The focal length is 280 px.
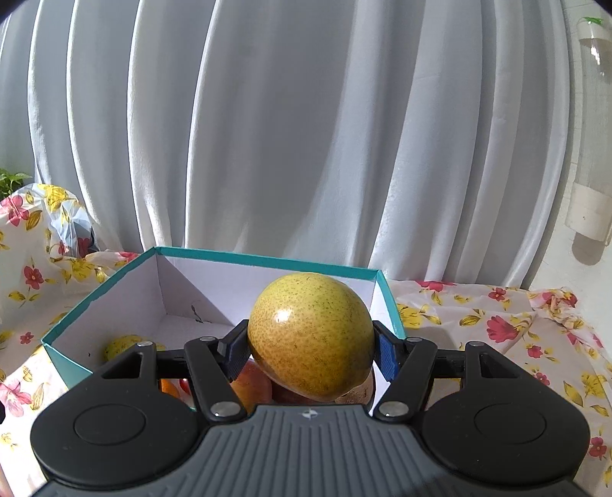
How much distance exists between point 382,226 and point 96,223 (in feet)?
1.850

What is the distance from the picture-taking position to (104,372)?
62 mm

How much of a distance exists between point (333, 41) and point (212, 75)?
0.198m

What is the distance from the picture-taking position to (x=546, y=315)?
1.318 feet

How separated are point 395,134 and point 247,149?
0.801 feet

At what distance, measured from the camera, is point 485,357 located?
75 millimetres

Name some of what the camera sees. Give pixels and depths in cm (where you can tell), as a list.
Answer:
- teal box (96, 302): 22.4 cm
- white wall fixture (591, 153)
- large yellow-green pear (311, 335): 10.2 cm

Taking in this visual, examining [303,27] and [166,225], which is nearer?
[303,27]

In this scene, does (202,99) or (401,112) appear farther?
(401,112)

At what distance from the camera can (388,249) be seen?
508 millimetres

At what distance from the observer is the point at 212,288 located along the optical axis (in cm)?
34.7

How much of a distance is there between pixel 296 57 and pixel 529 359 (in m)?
0.592

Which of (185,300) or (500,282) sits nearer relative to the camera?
(185,300)

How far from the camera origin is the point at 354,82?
0.386 metres

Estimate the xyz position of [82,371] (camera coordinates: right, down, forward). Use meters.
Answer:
(-0.161, 0.081, 0.141)

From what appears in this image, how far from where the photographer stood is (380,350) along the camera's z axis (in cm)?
11.2

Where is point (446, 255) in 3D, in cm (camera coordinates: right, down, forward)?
(26.3, -0.2, 50.1)

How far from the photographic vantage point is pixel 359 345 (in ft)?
0.347
